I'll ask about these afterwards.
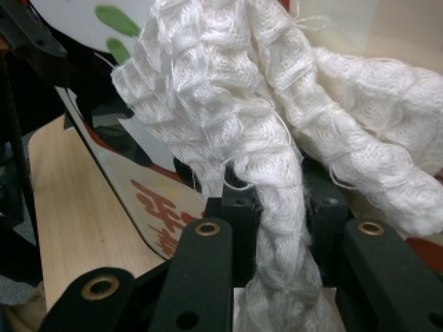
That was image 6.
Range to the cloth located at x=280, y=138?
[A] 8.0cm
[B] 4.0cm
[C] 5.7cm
[A] 8.0cm
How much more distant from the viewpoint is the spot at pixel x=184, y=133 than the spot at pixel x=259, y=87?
2.1cm
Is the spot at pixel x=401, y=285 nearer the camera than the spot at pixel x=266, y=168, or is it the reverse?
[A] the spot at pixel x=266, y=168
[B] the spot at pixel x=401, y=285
[B] the spot at pixel x=401, y=285
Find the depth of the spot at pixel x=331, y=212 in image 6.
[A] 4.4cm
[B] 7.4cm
[B] 7.4cm
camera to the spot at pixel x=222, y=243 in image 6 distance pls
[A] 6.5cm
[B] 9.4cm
[A] 6.5cm
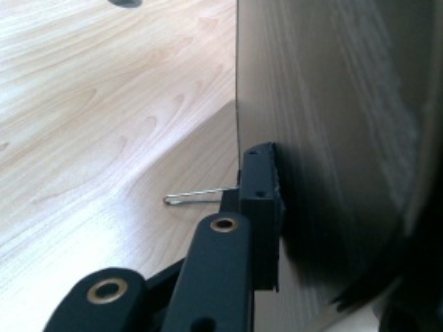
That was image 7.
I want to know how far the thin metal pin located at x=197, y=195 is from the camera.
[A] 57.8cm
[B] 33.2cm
[B] 33.2cm
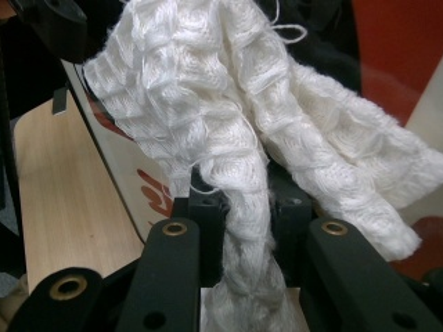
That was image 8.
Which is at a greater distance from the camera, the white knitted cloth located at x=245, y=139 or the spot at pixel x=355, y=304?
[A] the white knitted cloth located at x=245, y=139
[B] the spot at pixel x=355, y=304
[A] the white knitted cloth located at x=245, y=139
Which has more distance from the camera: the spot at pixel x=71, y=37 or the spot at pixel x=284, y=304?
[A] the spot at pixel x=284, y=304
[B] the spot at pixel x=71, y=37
[B] the spot at pixel x=71, y=37
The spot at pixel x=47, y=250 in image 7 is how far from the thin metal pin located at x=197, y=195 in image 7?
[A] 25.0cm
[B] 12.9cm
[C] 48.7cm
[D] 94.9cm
[B] 12.9cm
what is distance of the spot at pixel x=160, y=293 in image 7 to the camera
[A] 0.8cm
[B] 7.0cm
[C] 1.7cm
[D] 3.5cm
[B] 7.0cm
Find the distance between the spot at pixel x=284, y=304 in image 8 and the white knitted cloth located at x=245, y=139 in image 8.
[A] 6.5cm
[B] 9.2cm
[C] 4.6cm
[C] 4.6cm
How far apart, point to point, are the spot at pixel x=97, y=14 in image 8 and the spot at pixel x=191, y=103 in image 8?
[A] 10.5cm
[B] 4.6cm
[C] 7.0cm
[C] 7.0cm
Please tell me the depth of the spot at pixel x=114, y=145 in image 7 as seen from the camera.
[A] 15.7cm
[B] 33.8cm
[B] 33.8cm
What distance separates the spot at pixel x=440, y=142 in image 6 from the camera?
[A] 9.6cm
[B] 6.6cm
[B] 6.6cm
